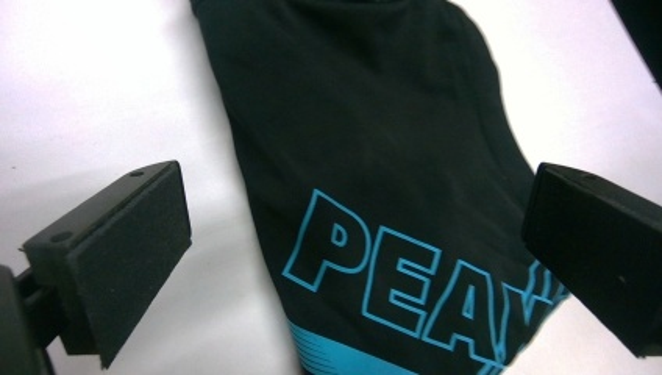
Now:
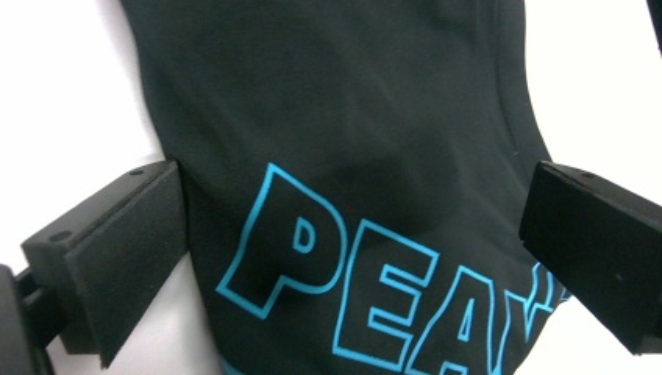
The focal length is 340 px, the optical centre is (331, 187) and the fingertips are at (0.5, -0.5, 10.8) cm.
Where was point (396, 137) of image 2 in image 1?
[402, 168]
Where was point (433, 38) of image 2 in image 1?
[424, 99]
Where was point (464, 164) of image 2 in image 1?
[459, 187]
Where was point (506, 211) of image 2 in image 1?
[499, 222]
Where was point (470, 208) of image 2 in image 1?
[466, 219]
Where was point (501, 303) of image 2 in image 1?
[500, 292]
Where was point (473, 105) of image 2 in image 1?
[462, 143]
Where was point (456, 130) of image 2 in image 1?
[449, 161]
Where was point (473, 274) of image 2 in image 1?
[471, 267]
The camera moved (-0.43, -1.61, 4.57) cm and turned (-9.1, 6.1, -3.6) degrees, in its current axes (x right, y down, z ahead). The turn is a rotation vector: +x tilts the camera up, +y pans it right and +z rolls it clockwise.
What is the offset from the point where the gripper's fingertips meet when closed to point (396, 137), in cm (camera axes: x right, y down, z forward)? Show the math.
In image 1: (402, 168)
Lens distortion: small
With the camera's turn undone = (402, 168) rotated by (9.1, -6.1, 3.6) degrees = (369, 117)
Disparity in x = 369 - 396 = -27 px
Pixels from centre = 369 - 331 = 38 px
Depth = (focal length * move right - pixels from centre * move ahead) / disparity = (340 * (-0.43) - 38 * 4.57) / (-27) = (-146.2 - 173.66) / (-27) = -319.86 / (-27) = 11.8 cm
Right of the camera = (x - centre x) * depth / focal length = (396 - 331) * 11.8 / 340 = 2.3 cm
Down from the camera = (y - centre y) * depth / focal length = (137 - 187) * 11.8 / 340 = -1.7 cm
Offset = (right, down, depth) - fingertips = (2.3, -1.7, 11.8) - (0.5, -0.5, 10.8) = (1.8, -1.2, 1.0) cm
Between the fingers? maybe
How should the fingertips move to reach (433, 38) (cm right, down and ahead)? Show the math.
In image 1: (424, 99)
Lens distortion: small
With the camera's turn undone = (424, 99) rotated by (9.1, -6.1, 3.6) degrees = (397, 47)
Disparity in x = 397 - 433 = -36 px
Pixels from centre = 397 - 331 = 66 px
Depth = (focal length * move right - pixels from centre * move ahead) / disparity = (340 * (-0.43) - 66 * 4.57) / (-36) = (-146.2 - 301.62) / (-36) = -447.82 / (-36) = 12.4 cm
Right of the camera = (x - centre x) * depth / focal length = (433 - 331) * 12.4 / 340 = 3.7 cm
Down from the camera = (y - centre y) * depth / focal length = (38 - 187) * 12.4 / 340 = -5.4 cm
Offset = (right, down, depth) - fingertips = (3.7, -5.4, 12.4) - (0.5, -0.5, 10.8) = (3.2, -4.9, 1.6) cm
Between the fingers? no
